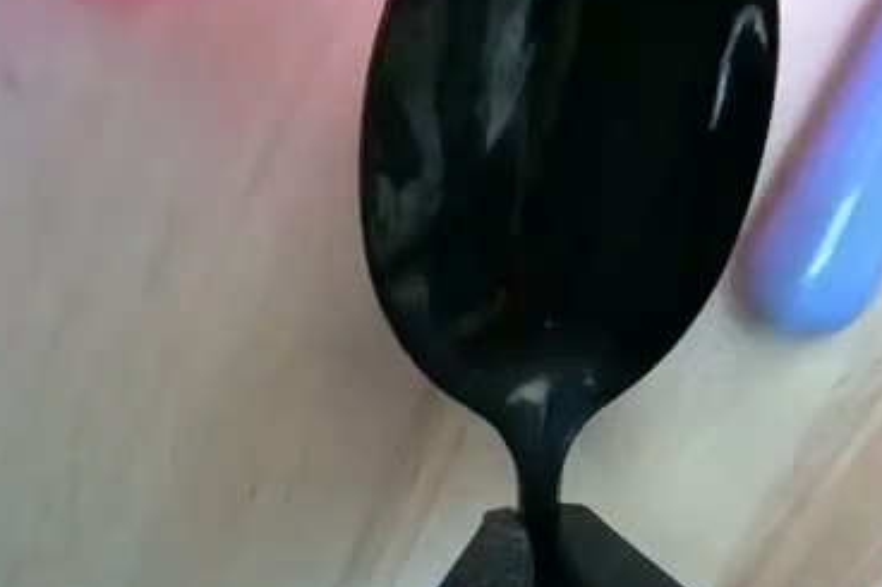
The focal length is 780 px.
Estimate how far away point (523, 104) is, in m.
0.090
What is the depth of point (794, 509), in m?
0.121
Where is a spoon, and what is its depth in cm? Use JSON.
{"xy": [569, 101], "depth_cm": 9.0}
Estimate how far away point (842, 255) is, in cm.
10.5
